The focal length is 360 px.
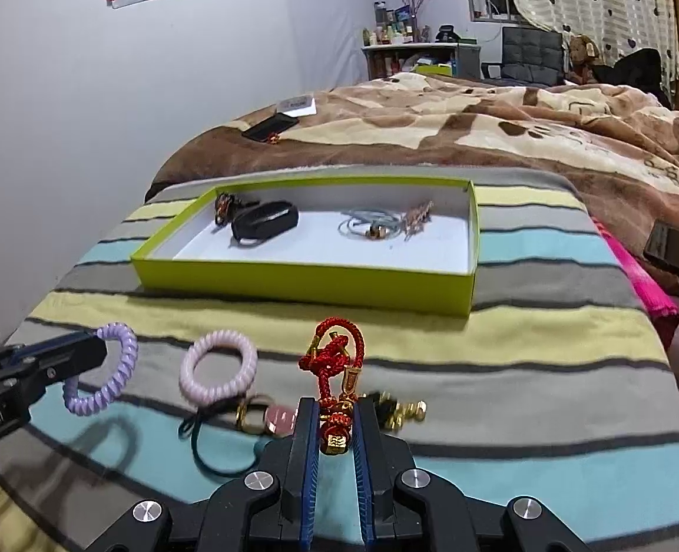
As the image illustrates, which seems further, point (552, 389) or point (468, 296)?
point (468, 296)

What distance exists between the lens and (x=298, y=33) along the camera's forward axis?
1847 millimetres

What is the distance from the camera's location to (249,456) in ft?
0.514

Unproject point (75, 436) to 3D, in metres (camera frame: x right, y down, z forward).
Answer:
(-0.172, 0.098, 0.171)

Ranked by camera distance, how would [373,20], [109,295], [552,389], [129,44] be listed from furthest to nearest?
[373,20]
[129,44]
[109,295]
[552,389]

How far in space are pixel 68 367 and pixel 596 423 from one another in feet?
0.880

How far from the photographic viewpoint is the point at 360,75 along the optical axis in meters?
2.364

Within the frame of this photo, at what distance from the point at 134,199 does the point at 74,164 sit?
0.348 m

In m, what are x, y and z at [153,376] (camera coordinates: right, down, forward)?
(-0.122, 0.063, 0.208)

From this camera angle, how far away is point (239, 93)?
1.707 metres

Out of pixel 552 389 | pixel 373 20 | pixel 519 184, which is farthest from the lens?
pixel 373 20

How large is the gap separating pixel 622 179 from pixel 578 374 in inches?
22.43

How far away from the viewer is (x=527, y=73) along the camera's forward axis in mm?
1902

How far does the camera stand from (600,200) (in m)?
0.464

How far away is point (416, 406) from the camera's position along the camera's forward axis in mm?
169

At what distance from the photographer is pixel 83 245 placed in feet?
4.265

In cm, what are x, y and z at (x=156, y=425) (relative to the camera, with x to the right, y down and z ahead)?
(-10.5, 8.3, 17.6)

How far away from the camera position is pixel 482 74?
6.840ft

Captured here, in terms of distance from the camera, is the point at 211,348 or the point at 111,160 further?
the point at 111,160

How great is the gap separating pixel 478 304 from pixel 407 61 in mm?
2650

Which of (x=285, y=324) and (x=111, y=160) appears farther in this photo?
(x=111, y=160)

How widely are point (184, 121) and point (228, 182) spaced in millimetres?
1329

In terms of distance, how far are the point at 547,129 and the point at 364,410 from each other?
93.8 centimetres
